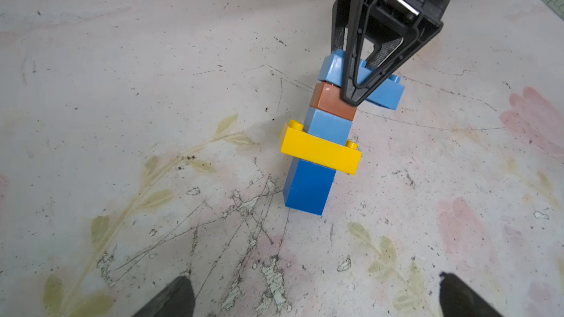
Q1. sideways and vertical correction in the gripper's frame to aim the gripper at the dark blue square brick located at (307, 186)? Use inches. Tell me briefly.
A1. Move the gripper 0.3in left and 1.2in down.

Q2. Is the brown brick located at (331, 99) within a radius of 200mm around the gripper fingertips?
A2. yep

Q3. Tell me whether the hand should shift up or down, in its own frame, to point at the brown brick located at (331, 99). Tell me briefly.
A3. It's up in the gripper's frame.

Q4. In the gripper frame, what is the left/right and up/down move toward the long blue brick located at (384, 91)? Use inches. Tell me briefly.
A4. It's 2.1in right and 1.4in up.

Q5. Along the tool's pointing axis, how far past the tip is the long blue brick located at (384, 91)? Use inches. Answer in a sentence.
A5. In the pointing direction, the distance still to close between the jaws and the long blue brick located at (384, 91) is 5.3in.

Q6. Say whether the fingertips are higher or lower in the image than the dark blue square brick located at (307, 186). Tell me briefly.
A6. In the image, the fingertips appear lower than the dark blue square brick located at (307, 186).

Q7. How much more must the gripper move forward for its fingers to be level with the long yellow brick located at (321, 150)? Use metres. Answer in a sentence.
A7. Along the gripper's pointing direction, the long yellow brick located at (321, 150) lies ahead of the fingertips by 0.112m.

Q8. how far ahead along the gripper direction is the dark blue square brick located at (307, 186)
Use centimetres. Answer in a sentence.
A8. Ignoring sideways offset, the dark blue square brick located at (307, 186) is ahead of the fingertips along the approach axis by 10.5cm.

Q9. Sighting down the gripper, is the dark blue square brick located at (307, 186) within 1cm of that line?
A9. nope

